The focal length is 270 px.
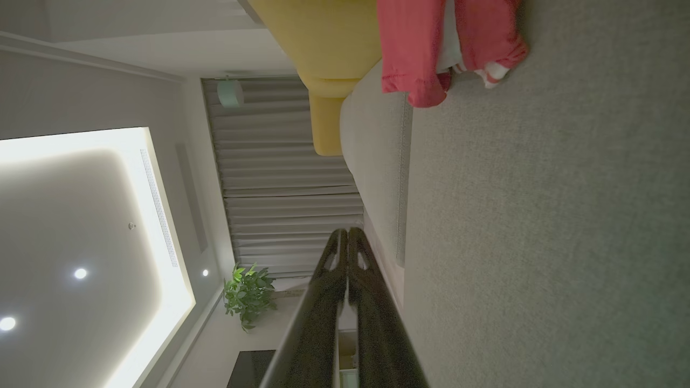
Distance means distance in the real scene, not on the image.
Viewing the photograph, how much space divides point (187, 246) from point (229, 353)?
1.430m

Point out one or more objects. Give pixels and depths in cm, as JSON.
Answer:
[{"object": "potted plant", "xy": [248, 293], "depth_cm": 332.0}, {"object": "yellow seat", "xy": [323, 37], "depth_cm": 65.4}]

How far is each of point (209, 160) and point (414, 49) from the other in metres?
3.854

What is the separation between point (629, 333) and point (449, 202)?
152 millimetres

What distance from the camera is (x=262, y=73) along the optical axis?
10.070ft

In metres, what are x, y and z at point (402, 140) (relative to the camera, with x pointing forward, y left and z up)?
(0.568, -0.121, 0.161)

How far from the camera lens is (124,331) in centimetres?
243.1

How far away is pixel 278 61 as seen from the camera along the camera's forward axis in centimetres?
242.6

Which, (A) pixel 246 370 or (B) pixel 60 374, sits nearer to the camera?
(B) pixel 60 374

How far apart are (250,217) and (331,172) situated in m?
1.353

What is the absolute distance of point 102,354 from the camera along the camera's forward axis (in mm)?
2164

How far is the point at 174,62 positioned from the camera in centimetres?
224.7

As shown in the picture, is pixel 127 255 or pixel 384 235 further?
pixel 127 255

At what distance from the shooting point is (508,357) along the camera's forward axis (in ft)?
0.549

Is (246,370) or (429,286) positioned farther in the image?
(246,370)

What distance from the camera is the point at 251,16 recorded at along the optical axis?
1.392m

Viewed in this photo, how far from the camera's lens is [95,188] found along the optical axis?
7.203ft

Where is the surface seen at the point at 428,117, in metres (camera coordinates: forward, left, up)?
(0.293, -0.092, 0.108)
